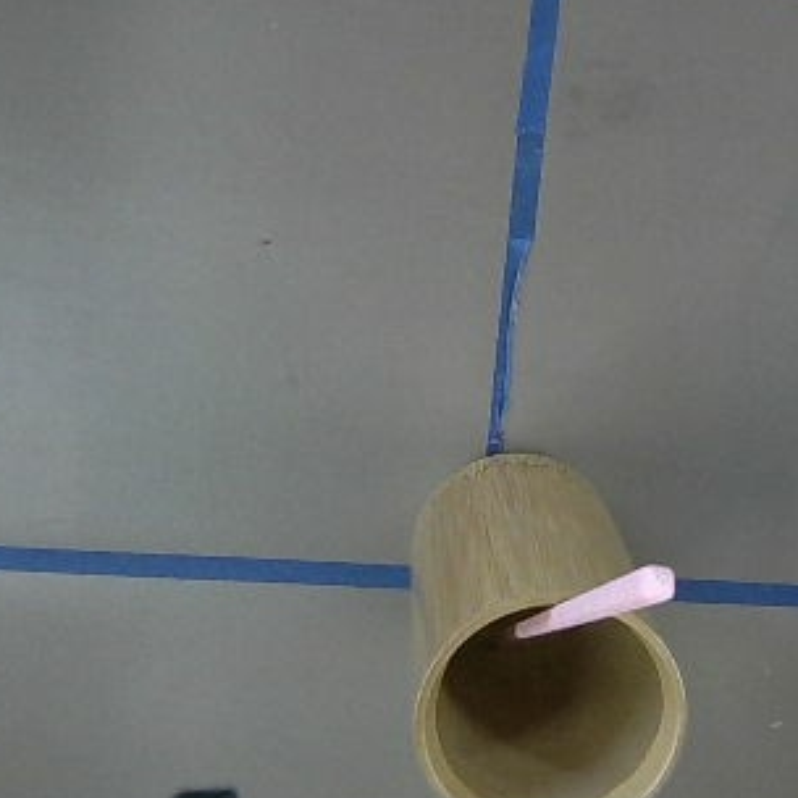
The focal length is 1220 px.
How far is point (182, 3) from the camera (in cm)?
41.9
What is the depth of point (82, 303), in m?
0.44
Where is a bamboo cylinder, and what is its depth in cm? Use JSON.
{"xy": [547, 736], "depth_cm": 41.9}
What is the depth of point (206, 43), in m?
0.42
